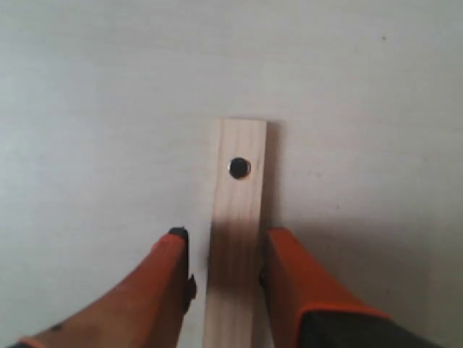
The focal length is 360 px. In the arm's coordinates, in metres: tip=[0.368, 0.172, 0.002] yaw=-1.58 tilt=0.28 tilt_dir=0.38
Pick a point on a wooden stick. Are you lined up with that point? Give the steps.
Wooden stick: at (232, 277)
Spot straight below the gripper: (228, 253)
Error right in the picture ≈ 0.001 m
Error up in the picture ≈ -0.008 m
Picture right, in the arm's axes = (cos(yaw), sin(yaw)) = (cos(-1.58), sin(-1.58)) = (-0.009, -1.000)
Picture up, in the arm's axes = (-sin(yaw), cos(yaw)) = (1.000, -0.009)
Move = error right · picture right + error up · picture up = 0.001 · (-0.009, -1.000) + (-0.008) · (1.000, -0.009) = (-0.008, -0.001) m
Target = tip + move = (0.368, 0.172) + (-0.008, -0.001) = (0.360, 0.171) m
Length of the move = √((-0.008)² + (-0.001)²) = 0.008 m
Lined up (within 0.02 m)? 0.008 < 0.02, so yes
